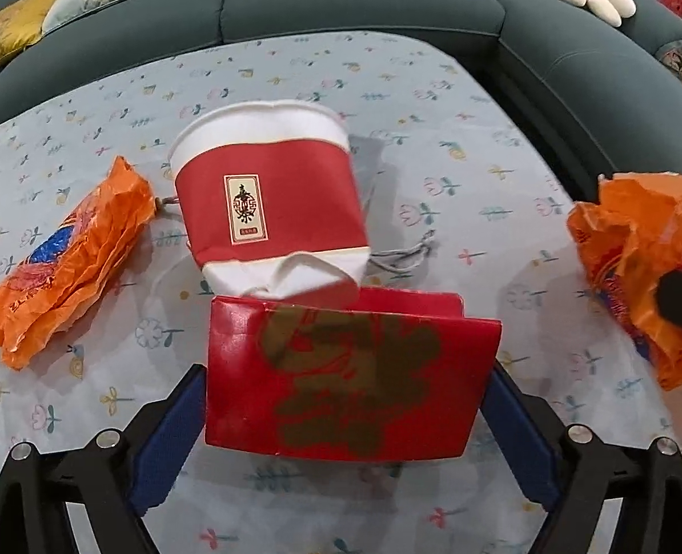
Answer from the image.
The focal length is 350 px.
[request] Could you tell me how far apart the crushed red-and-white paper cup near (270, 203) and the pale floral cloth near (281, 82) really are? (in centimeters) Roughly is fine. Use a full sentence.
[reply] The crushed red-and-white paper cup near (270, 203) and the pale floral cloth near (281, 82) are 20 cm apart.
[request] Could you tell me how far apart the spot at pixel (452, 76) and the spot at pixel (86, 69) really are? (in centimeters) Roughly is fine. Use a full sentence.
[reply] The spot at pixel (452, 76) and the spot at pixel (86, 69) are 74 cm apart.
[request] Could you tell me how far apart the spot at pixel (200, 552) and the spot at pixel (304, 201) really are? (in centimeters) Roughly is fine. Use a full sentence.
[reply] The spot at pixel (200, 552) and the spot at pixel (304, 201) are 16 cm apart.
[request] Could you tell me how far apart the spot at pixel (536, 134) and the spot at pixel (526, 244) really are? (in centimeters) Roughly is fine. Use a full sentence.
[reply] The spot at pixel (536, 134) and the spot at pixel (526, 244) are 78 cm apart.
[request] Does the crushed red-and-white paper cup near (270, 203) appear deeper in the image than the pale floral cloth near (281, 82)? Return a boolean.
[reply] False
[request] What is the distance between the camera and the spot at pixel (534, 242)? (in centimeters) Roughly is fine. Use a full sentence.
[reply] The range from the camera to the spot at pixel (534, 242) is 19 cm.
